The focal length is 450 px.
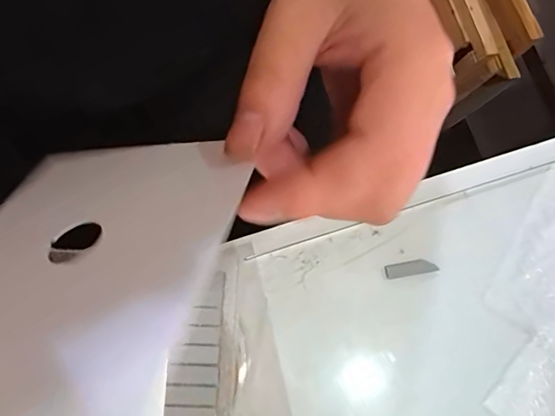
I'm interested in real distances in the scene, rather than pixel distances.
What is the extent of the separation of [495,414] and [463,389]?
1.9 centimetres

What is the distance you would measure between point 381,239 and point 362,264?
1.7 centimetres

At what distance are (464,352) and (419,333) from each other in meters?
0.025

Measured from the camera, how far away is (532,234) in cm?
24.5

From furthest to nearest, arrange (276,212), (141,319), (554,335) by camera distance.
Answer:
(554,335)
(276,212)
(141,319)

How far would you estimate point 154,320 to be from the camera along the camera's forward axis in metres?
0.109

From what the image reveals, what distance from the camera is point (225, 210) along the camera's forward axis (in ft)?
0.432

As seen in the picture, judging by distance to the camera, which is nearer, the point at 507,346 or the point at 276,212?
the point at 276,212

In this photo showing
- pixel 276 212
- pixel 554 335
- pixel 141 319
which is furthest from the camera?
pixel 554 335

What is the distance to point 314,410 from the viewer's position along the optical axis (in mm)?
239

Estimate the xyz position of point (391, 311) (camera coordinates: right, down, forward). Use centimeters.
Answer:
(6.3, 5.6, 24.7)

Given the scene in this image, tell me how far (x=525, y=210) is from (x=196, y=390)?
0.197 meters

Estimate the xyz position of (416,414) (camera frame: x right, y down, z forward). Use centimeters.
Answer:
(7.3, 10.7, 23.9)

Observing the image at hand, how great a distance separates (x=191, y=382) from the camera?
7.56 inches

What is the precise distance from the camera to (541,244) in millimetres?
243

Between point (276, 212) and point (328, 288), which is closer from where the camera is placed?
point (276, 212)

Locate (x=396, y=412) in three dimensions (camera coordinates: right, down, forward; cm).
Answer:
(6.3, 10.6, 24.0)

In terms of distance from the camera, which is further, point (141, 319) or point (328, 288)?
point (328, 288)

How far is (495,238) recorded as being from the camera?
24.8cm

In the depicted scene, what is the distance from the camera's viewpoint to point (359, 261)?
0.250m

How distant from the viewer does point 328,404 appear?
0.240 meters

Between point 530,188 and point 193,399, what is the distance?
0.684 ft

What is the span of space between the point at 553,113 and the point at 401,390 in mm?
568
